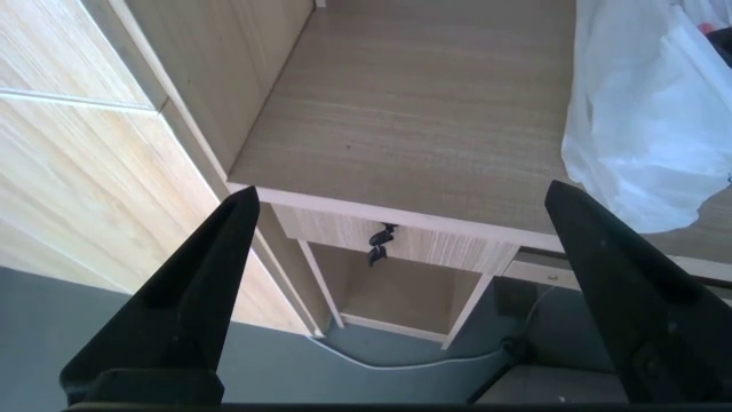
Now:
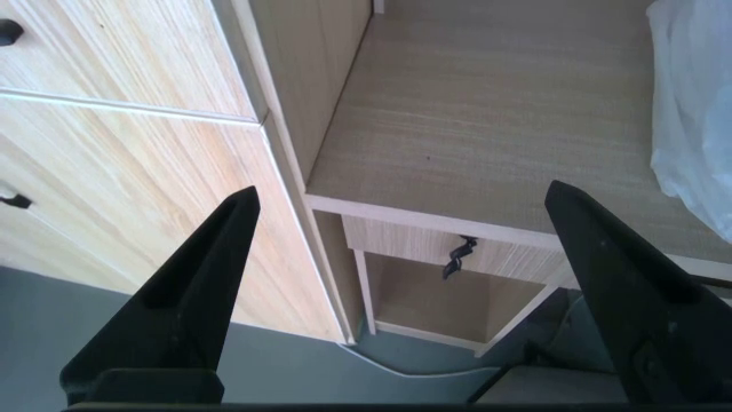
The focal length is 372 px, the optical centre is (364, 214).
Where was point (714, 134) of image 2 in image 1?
[600, 119]
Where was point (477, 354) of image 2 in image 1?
[444, 346]
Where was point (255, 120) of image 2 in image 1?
[152, 108]
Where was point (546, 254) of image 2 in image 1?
[466, 241]
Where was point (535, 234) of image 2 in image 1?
[443, 218]
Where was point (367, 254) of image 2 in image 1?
[311, 244]
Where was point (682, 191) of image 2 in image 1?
[583, 177]
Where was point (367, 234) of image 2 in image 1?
[300, 222]
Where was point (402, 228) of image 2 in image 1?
[327, 215]
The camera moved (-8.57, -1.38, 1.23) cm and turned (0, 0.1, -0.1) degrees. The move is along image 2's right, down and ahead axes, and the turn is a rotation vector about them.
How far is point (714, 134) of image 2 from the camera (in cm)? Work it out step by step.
Match in image 1: (600, 119)
Lens distortion: small
With the camera's turn undone = (600, 119) rotated by (0, -0.1, 0.1) degrees = (599, 120)
Shift in x = 599 - 714 = -115 px
Pixels from centre = 599 - 364 = 235 px
Depth = (focal length * move right - pixels from centre * move ahead) / shift = (372 * (-8.57) - 235 * 1.23) / (-115) = (-3188.04 - 289.05) / (-115) = -3477.09 / (-115) = 30.2 cm
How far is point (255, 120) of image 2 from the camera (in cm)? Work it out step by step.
Match in image 1: (152, 108)
Lens distortion: small
With the camera's turn undone = (152, 108) rotated by (0, -0.1, 0.1) degrees = (151, 108)
Shift in x = 151 - 255 = -104 px
Pixels from centre = 151 - 364 = -213 px
Depth = (focal length * move right - pixels from centre * move ahead) / shift = (372 * (-8.57) - (-213) * 1.23) / (-104) = (-3188.04 - (-261.99)) / (-104) = -2926.05 / (-104) = 28.1 cm
